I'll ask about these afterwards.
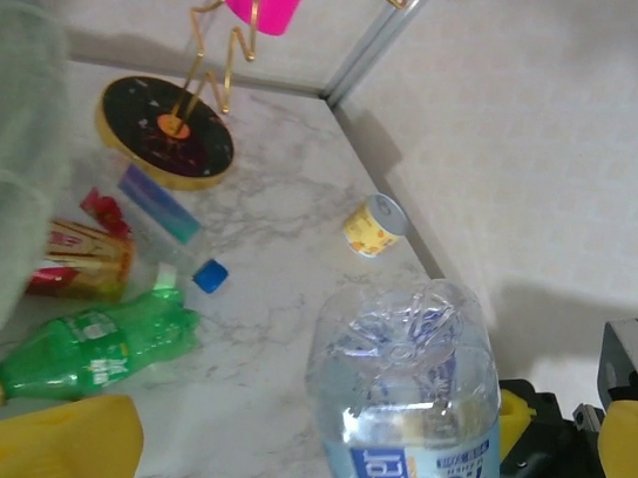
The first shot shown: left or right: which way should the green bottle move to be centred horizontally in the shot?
right
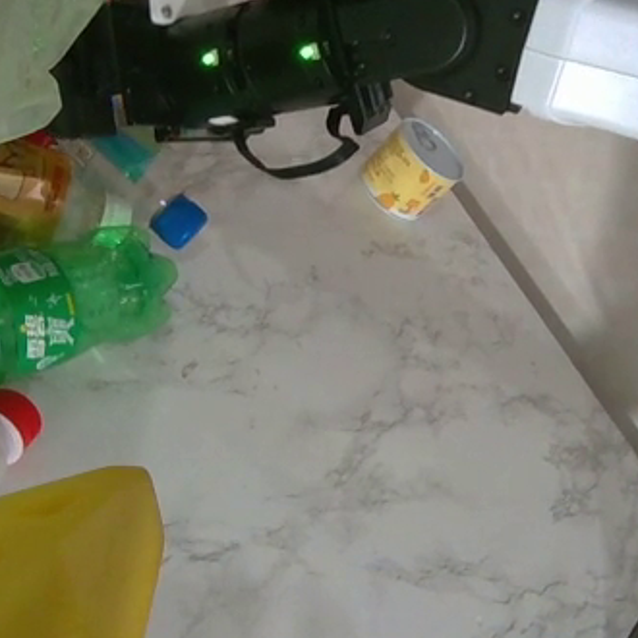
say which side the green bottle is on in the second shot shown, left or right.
left
